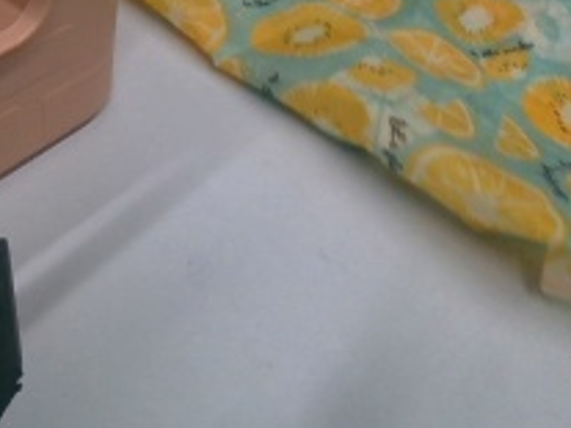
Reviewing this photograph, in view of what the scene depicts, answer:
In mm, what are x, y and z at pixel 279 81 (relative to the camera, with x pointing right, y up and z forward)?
(-3, 51, 232)

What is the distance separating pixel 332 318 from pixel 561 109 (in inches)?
6.18

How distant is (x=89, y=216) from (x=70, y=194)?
0.036ft

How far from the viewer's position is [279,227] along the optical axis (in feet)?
0.65

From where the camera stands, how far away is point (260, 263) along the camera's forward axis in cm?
18.7

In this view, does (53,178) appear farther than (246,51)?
No

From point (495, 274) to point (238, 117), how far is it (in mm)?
107

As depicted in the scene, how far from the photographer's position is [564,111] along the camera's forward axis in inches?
10.49

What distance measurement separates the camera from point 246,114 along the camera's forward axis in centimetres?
23.0

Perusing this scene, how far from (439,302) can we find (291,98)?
0.09 m

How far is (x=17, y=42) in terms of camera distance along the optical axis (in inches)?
5.97

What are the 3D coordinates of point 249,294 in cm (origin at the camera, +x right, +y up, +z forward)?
(-1.1, -2.4, 17.9)

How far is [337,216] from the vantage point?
0.21m

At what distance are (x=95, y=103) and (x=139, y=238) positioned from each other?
0.177ft

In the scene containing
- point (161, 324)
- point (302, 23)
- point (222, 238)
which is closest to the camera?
point (161, 324)

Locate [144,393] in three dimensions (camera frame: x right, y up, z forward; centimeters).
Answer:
(-3.7, -4.7, 15.3)

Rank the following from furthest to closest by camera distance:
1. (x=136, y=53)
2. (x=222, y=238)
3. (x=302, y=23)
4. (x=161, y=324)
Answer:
(x=302, y=23) > (x=136, y=53) > (x=222, y=238) > (x=161, y=324)

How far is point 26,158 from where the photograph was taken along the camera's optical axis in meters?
0.19

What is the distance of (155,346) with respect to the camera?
16.2cm

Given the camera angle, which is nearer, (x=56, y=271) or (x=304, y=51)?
(x=56, y=271)

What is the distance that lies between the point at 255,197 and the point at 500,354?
91 millimetres

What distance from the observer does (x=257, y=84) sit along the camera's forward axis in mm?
238

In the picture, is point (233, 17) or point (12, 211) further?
point (233, 17)
